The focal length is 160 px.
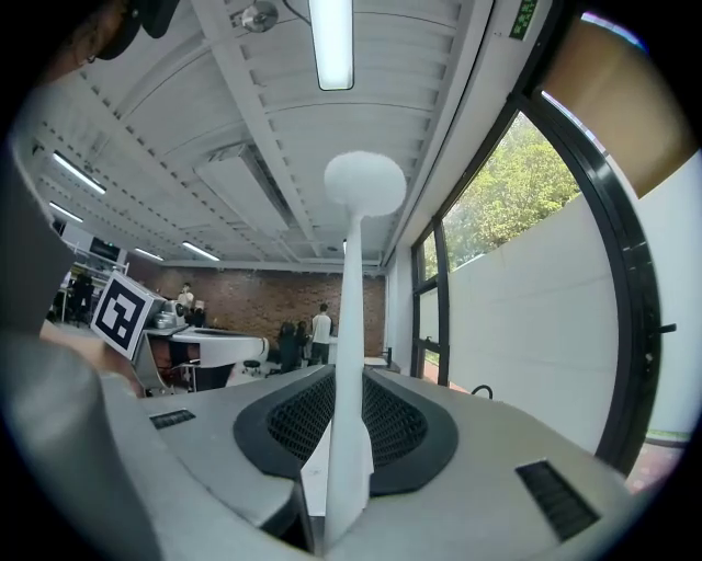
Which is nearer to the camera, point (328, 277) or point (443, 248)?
point (443, 248)

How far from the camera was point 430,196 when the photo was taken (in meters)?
2.141

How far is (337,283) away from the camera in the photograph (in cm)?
524.6

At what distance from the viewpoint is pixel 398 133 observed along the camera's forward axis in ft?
5.222

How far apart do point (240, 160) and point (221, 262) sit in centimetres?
553.7

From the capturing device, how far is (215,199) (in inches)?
107.59

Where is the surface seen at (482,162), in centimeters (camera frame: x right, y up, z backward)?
(146.5, 126.1, -130.8)

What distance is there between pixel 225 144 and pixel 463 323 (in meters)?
3.902

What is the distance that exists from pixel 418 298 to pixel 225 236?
5.351m

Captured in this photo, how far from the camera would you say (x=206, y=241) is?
4410 millimetres

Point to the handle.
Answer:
(348,361)

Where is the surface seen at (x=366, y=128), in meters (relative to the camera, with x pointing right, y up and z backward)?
(0.215, 1.778, -1.584)

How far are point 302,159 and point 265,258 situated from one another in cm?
429.2

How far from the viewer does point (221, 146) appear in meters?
1.601

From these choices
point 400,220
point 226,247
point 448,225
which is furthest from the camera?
point 226,247

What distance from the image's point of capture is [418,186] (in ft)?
6.881

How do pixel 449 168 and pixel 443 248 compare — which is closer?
pixel 449 168

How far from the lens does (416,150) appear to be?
1791mm
